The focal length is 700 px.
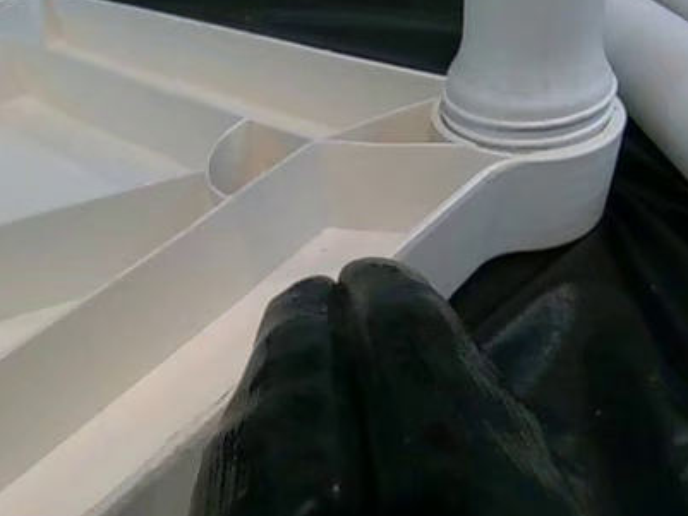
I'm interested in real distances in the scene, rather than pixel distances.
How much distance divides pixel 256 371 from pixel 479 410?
0.023 metres

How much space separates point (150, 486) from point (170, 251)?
0.072 m

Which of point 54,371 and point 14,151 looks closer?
point 54,371

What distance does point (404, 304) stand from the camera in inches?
3.02

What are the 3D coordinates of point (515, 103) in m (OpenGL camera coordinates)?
(0.048, 0.044, -0.198)

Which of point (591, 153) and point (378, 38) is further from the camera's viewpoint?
point (378, 38)

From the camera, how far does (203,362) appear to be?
7.56 inches

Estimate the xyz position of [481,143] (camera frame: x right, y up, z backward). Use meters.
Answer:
(0.040, 0.034, -0.205)

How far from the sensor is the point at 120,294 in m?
0.174

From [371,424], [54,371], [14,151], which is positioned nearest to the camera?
[371,424]

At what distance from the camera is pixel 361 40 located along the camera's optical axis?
1.180 ft

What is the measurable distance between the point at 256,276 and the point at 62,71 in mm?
179

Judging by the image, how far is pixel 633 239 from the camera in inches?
8.56

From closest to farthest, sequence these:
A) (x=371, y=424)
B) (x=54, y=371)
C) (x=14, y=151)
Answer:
1. (x=371, y=424)
2. (x=54, y=371)
3. (x=14, y=151)

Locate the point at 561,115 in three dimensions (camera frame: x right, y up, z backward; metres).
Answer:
(0.061, 0.040, -0.199)

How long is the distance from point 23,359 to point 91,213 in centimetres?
6.0

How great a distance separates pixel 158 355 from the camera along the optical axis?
0.628ft

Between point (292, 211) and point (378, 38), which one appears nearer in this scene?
point (292, 211)

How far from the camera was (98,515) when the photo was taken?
117 mm

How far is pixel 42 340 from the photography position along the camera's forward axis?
161mm

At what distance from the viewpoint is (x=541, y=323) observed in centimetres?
19.4

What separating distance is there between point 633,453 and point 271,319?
0.113m

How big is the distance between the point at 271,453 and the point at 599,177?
0.569 ft
